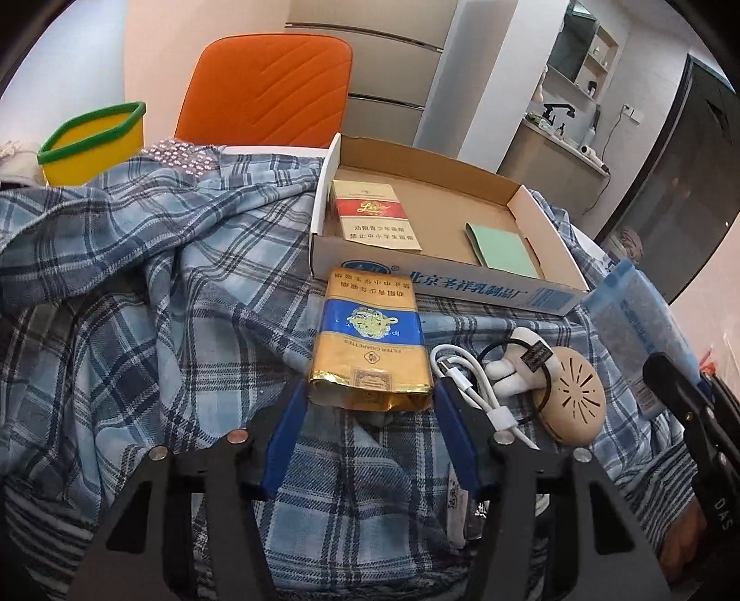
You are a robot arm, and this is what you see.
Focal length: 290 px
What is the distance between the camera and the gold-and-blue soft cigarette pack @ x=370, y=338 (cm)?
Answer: Roughly 13.4cm.
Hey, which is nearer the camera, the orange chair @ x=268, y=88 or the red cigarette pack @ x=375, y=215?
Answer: The red cigarette pack.
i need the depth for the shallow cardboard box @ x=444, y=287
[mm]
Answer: Roughly 194mm.
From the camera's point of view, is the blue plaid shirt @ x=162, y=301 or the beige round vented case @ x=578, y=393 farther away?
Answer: The beige round vented case.
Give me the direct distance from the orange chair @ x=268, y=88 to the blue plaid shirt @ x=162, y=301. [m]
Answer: Roughly 0.501m.
